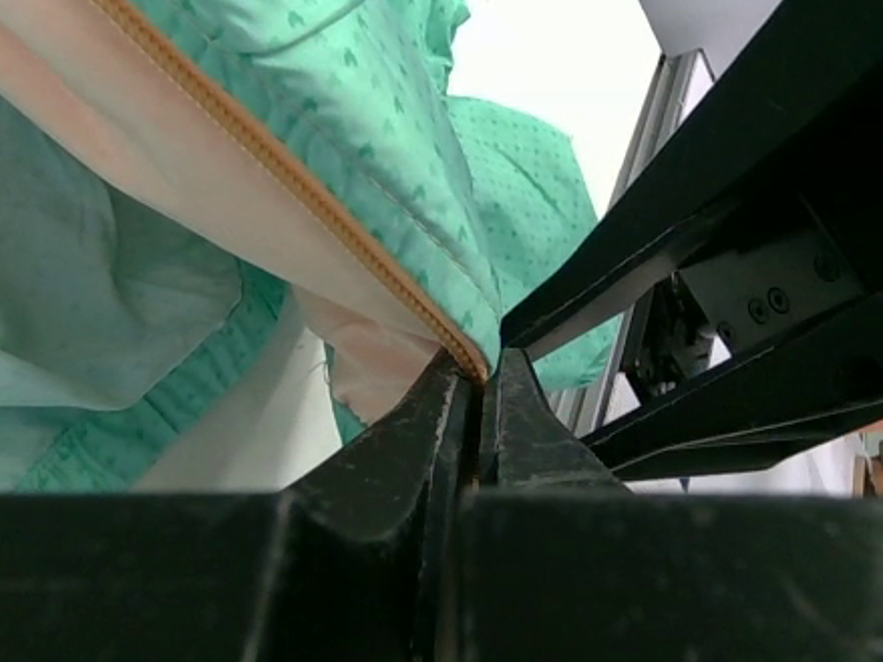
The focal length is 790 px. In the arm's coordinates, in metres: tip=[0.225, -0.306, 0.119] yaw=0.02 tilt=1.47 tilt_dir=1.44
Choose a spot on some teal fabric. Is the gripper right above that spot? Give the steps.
Teal fabric: pixel (49, 298)
Going straight down, the gripper lands at: (180, 443)
Gap right in the picture ≈ -0.043 m
Gap up in the picture ≈ 0.020 m
Picture right, in the arm's axes = (cos(yaw), sin(yaw)) = (cos(0.02), sin(0.02)) = (1.000, 0.020)
Picture up, in the arm's axes = (-sin(yaw), cos(yaw)) = (-0.020, 1.000)
Move = gap right * picture right + gap up * picture up = -0.043 * (1.000, 0.020) + 0.020 * (-0.020, 1.000) = (-0.043, 0.019) m
Goal = tip + move = (0.225, -0.306) + (-0.043, 0.019) = (0.182, -0.287) m
Distance to move = sqrt((-0.043)^2 + 0.019^2) = 0.047 m
Lined up (within 0.02 m)? 0.047 >= 0.02, so no
